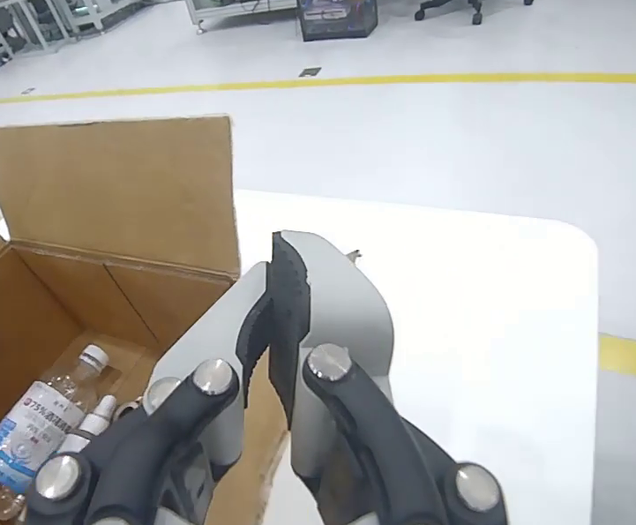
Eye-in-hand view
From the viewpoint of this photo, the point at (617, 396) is 95.8 cm away.
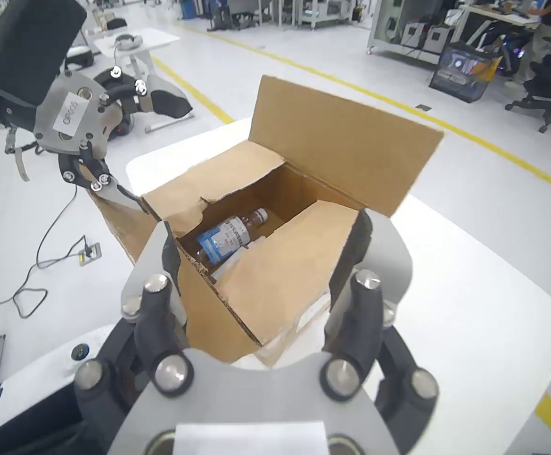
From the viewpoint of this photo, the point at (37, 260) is 112.1 cm away.
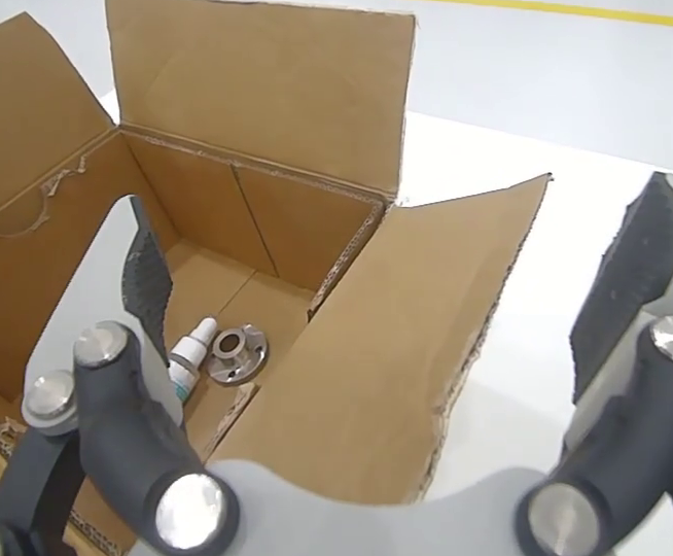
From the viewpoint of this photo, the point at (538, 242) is 47.6 cm away.
